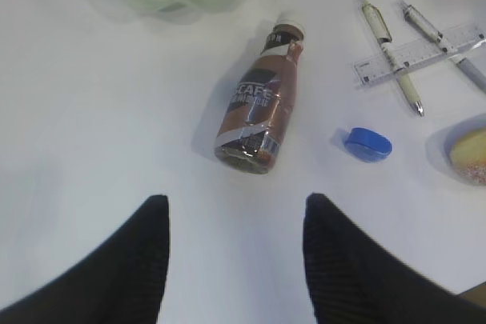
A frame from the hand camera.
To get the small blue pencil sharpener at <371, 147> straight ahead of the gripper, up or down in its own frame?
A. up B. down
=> B
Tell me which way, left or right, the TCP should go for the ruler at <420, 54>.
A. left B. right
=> B
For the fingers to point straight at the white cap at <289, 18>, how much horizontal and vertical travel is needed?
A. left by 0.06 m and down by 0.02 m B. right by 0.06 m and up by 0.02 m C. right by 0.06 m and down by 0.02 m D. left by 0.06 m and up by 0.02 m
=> B
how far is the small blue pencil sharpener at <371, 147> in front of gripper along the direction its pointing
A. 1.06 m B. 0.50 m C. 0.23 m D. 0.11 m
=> C
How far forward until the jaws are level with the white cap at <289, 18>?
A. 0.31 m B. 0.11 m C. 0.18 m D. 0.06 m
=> A
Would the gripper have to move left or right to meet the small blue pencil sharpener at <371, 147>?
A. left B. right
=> B
